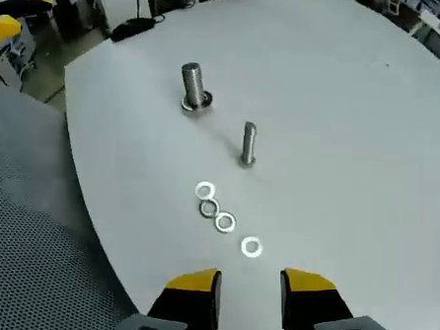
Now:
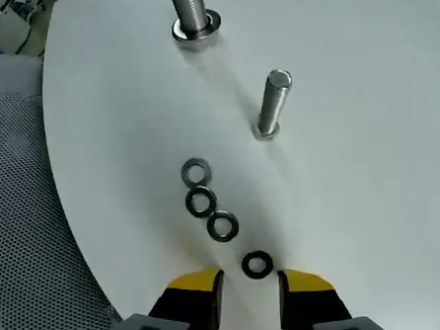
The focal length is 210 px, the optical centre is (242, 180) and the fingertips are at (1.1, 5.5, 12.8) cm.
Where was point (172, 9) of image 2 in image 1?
[182, 90]
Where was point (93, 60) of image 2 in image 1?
[119, 120]
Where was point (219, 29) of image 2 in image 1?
[211, 103]
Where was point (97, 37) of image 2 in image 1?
[119, 102]
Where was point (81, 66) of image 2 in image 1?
[109, 123]
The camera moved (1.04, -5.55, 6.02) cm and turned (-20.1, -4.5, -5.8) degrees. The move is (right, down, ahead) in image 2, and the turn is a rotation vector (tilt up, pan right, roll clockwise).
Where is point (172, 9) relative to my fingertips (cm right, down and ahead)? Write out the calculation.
Same point in image 1: (182, 90)
Lens distortion: too large to triangulate
Depth ≈ 13.7 cm
Right of the camera ≈ -6.5 cm
Down from the camera ≈ -15.7 cm
Offset = (right, down, depth) − fingertips = (-6.5, -15.7, 13.7) − (1.1, 5.5, 12.8) = (-7.6, -21.2, 0.9) cm
Would the fingertips close on that exact spot? no
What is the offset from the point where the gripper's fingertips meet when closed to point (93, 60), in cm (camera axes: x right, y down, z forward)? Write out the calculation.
Same point in image 1: (119, 120)
Lens distortion: too large to triangulate
Depth ≈ 13.4 cm
Right of the camera ≈ -13.9 cm
Down from the camera ≈ -11.1 cm
Offset = (right, down, depth) − fingertips = (-13.9, -11.1, 13.4) − (1.1, 5.5, 12.8) = (-15.0, -16.6, 0.6) cm
Would the fingertips close on that exact spot? no
